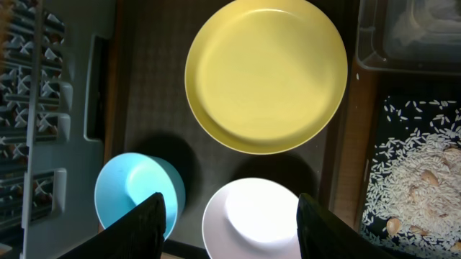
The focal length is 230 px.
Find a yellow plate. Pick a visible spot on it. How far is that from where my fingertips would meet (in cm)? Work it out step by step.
Where the fingertips would meet: at (227, 214), depth ~ 9.5 cm
Yellow plate: at (266, 78), depth ~ 28.2 cm
Ahead = object depth - fingertip depth = 28.2 - 9.5 = 18.7 cm
Right of the fingertips ~ 4.7 cm
Down from the fingertips ~ -9.5 cm
Straight-line distance = sqrt(ahead**2 + right**2 + down**2) = sqrt(18.7**2 + 4.7**2 + (-9.5)**2) = 21.5 cm
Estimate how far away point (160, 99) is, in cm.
32.2
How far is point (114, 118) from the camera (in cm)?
34.3
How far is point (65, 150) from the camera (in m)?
0.297
